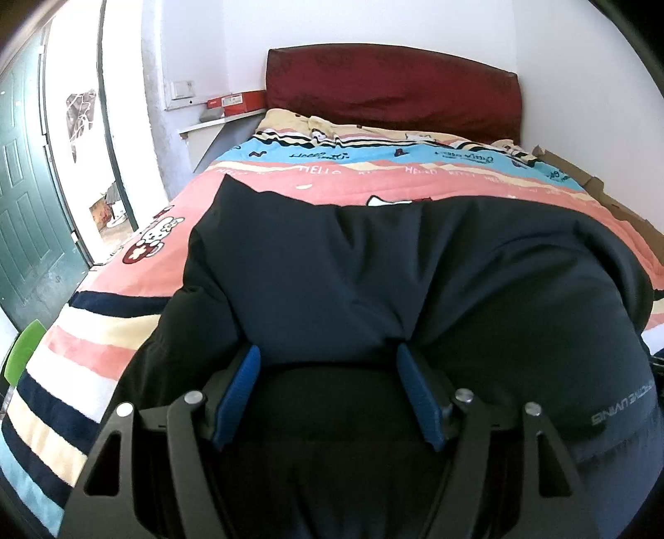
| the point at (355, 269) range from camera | 126 millimetres. |
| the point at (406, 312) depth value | 119 millimetres. |
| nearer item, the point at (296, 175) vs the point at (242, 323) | The point at (242, 323). |
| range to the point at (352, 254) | 128 millimetres. |
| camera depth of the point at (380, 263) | 126 millimetres. |
